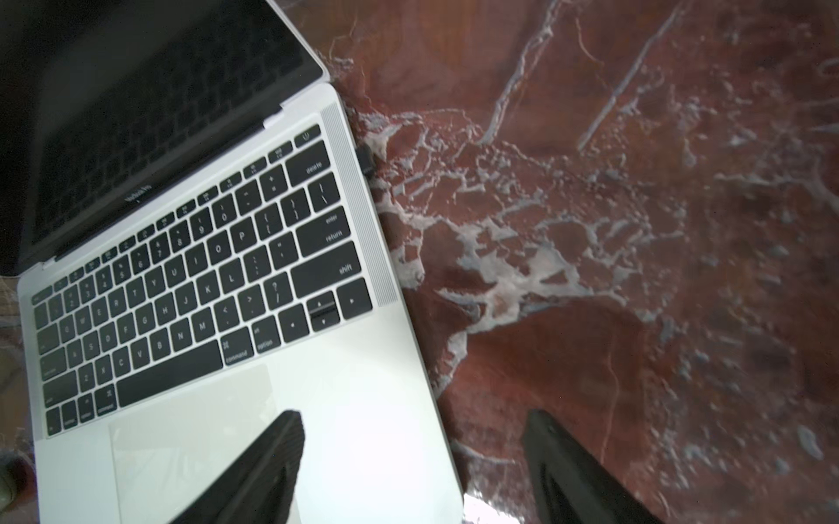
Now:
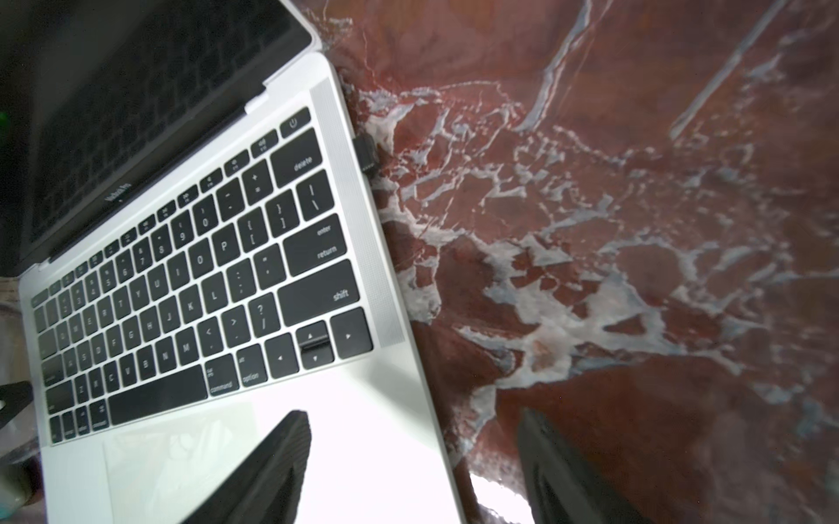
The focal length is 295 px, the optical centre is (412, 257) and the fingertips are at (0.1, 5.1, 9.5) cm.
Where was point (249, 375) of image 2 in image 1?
[263, 342]
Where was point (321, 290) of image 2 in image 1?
[329, 266]
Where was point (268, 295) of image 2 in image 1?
[282, 274]
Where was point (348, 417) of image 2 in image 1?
[351, 368]
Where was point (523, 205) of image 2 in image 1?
[483, 197]
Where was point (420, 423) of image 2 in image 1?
[410, 364]
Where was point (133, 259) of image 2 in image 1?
[150, 252]
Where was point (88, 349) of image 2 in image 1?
[96, 338]
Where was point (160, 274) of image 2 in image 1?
[178, 263]
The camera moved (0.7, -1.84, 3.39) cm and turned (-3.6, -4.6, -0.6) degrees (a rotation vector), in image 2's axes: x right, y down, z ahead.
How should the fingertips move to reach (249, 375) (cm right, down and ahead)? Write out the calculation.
Same point in image 1: (263, 342)
Lens distortion: small
With the camera's turn undone = (263, 342) rotated by (3.6, 4.6, 0.6) degrees = (293, 318)
Parallax in y = 318 - 375 = -57 px
Pixels from centre = 318 - 257 = 61 px
Depth = (focal length * move down - pixels from centre * move ahead) / parallax = (295 * (-1.84) - 61 * 3.39) / (-57) = (-542.8 - 206.79) / (-57) = -749.59 / (-57) = 13.2 cm
Right of the camera ≈ -7.3 cm
Down from the camera ≈ 4.9 cm
From the fingertips = (right, down, depth) - fingertips = (-7.3, 4.9, 13.2) - (0.1, 5.1, 9.5) = (-7.4, -0.2, 3.7) cm
Between the fingers? no
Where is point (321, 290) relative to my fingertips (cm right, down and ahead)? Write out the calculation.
Same point in image 1: (329, 266)
Lens distortion: small
With the camera's turn undone = (329, 266) rotated by (3.6, 4.6, 0.6) degrees = (354, 247)
Parallax in y = 247 - 290 = -43 px
Pixels from centre = 247 - 257 = -10 px
Depth = (focal length * move down - pixels from centre * move ahead) / parallax = (295 * (-1.84) - (-10) * 3.39) / (-43) = (-542.8 - (-33.9)) / (-43) = -508.9 / (-43) = 11.8 cm
Right of the camera = (x - centre x) * depth / focal length = (321 - 412) * 11.8 / 295 = -3.6 cm
Down from the camera = (y - centre y) * depth / focal length = (290 - 257) * 11.8 / 295 = 1.3 cm
From the fingertips = (right, down, depth) - fingertips = (-3.6, 1.3, 11.8) - (0.1, 5.1, 9.5) = (-3.7, -3.8, 2.3) cm
Between the fingers? no
